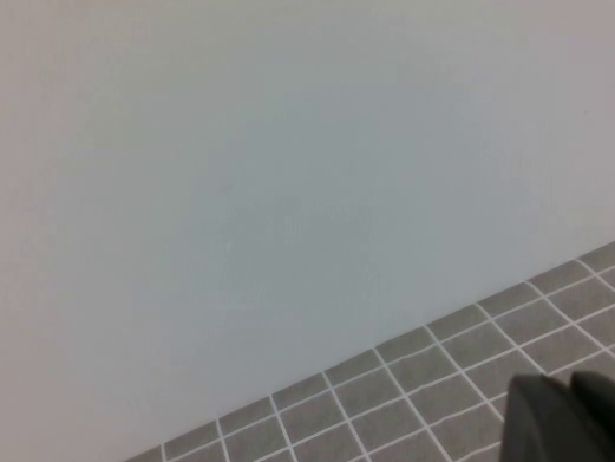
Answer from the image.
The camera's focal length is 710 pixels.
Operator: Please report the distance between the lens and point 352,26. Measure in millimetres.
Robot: 409
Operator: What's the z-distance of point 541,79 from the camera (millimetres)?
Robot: 474
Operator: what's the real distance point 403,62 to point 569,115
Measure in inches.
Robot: 5.4
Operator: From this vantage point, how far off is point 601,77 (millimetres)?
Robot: 488
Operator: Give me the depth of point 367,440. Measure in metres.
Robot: 0.456
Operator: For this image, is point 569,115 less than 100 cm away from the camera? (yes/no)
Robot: Yes
